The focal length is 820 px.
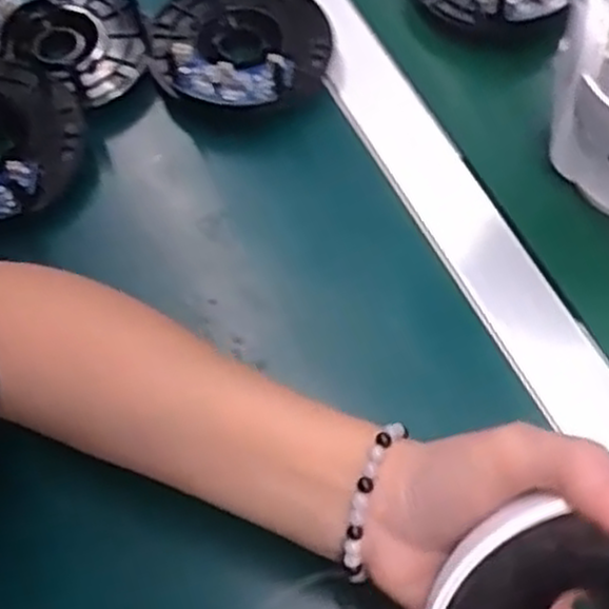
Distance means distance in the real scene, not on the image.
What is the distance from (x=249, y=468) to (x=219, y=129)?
0.23 m

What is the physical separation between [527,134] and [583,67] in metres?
0.14

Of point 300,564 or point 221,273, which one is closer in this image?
point 300,564

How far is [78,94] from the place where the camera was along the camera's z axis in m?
0.47

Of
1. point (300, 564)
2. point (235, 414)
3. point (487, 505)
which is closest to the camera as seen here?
point (487, 505)

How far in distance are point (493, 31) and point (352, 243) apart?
17.3 cm

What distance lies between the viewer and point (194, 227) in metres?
0.44

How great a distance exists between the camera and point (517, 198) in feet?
1.77

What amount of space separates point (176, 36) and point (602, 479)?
0.36m

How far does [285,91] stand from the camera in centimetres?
45.4

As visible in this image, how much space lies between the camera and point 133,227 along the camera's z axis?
0.45 metres

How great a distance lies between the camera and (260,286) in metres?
0.41

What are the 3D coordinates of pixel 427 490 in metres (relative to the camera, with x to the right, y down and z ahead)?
(0.042, 0.063, 0.269)

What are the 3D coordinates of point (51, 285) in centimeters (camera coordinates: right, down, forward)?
(-10.4, -0.7, 34.7)

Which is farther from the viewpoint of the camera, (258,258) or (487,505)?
(258,258)

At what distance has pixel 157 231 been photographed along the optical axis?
17.40 inches

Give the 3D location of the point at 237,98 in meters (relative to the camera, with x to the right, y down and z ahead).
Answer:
(-0.035, -0.110, 0.450)

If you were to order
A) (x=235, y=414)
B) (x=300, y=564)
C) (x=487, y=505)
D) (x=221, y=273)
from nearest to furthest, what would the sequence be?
(x=487, y=505) → (x=235, y=414) → (x=300, y=564) → (x=221, y=273)

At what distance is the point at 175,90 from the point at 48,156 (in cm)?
7.7

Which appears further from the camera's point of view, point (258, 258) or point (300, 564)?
point (258, 258)

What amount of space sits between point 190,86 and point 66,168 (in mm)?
78

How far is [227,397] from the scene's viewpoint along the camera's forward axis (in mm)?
302

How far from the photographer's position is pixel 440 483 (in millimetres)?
266
